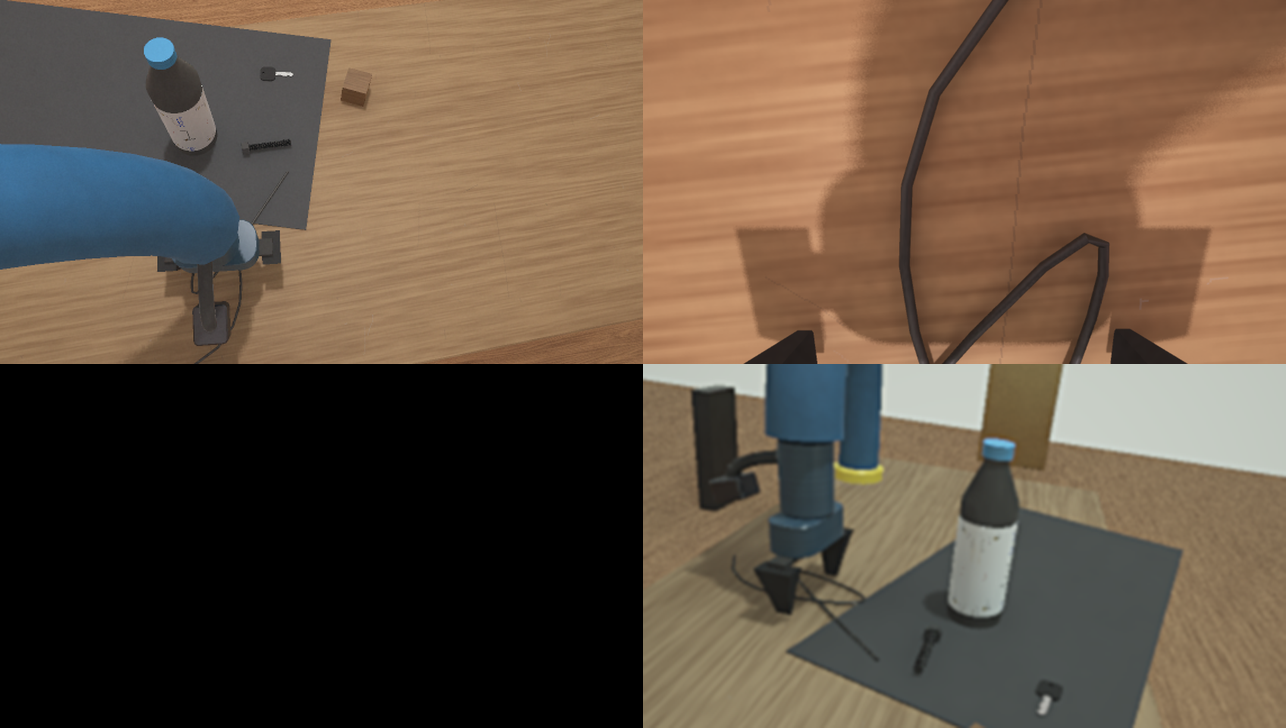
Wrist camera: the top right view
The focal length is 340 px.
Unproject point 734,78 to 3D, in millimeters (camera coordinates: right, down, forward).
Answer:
(-60, -27, 89)

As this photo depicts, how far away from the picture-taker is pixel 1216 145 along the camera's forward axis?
0.094 metres

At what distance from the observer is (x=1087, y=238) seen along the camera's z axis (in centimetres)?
9.7

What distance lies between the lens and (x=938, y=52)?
0.088 m

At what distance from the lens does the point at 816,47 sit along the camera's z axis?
87 millimetres

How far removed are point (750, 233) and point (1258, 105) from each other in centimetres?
14.8

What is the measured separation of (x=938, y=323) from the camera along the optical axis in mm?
112

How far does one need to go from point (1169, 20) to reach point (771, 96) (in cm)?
10.5

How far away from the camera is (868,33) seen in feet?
0.283

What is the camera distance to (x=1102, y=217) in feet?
0.331

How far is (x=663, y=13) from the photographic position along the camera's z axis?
0.279 feet

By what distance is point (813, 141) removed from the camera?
0.094 metres

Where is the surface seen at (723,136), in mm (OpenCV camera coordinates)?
(-66, -12, 94)

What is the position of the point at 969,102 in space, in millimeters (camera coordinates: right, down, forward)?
(2, -21, 91)
